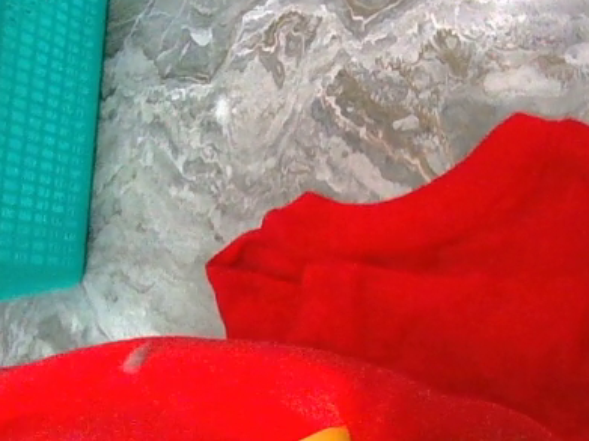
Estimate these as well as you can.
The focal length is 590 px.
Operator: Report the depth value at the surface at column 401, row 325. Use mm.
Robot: 279 millimeters.
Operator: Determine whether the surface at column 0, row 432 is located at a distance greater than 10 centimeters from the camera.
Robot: Yes.
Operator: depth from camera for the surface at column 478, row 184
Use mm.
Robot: 264 millimeters.
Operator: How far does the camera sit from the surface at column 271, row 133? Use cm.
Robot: 37.7 centimeters.
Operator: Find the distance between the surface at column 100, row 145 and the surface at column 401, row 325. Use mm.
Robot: 353 millimeters.
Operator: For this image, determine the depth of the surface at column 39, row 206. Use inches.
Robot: 18.9 inches.
